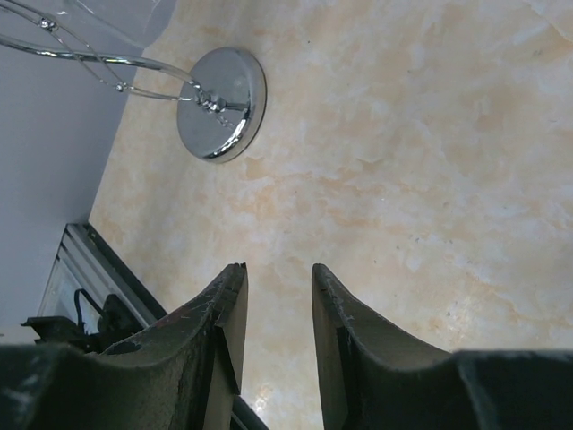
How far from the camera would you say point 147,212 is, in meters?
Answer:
approx. 0.592m
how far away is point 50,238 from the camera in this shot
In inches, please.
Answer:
approx. 28.9in
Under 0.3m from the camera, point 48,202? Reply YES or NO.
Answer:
NO
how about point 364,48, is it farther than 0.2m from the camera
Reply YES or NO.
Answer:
YES
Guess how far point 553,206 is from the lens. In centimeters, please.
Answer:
approx. 28.5cm
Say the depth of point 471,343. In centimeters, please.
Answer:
approx. 31.0cm
